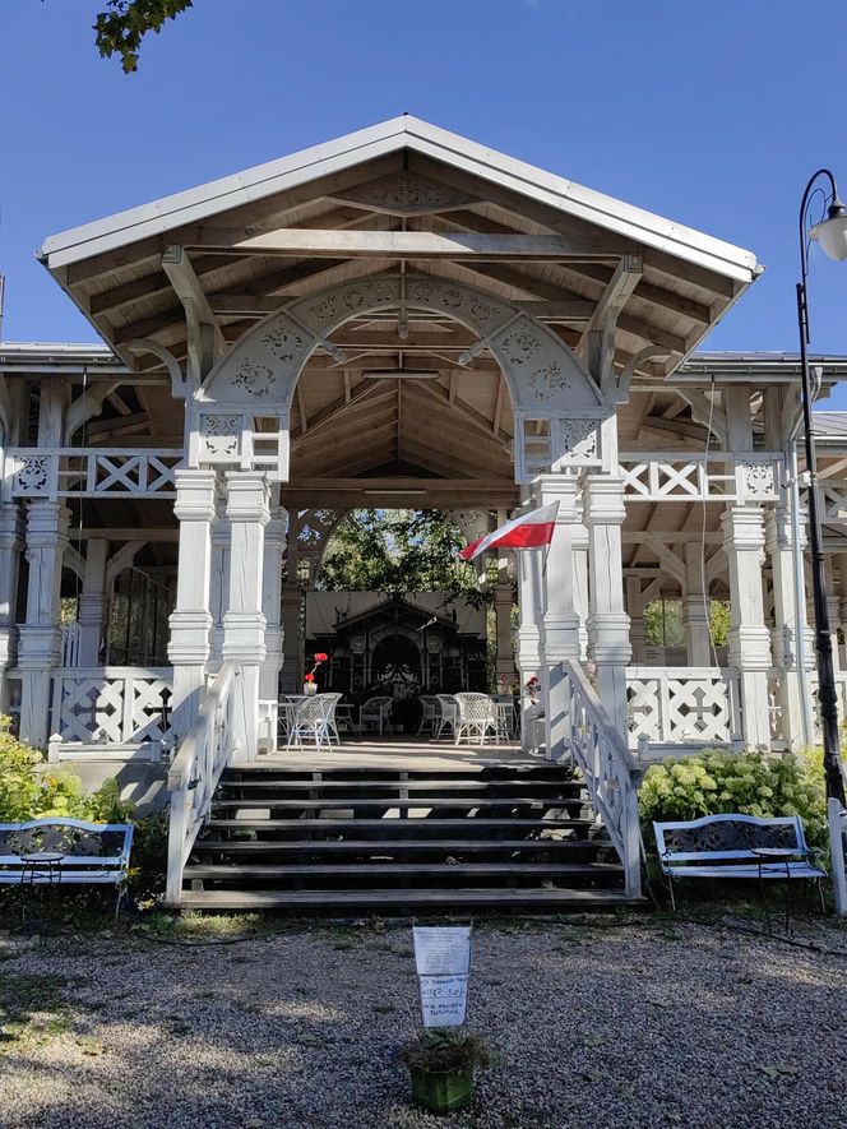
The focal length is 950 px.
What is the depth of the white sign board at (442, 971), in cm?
363.9
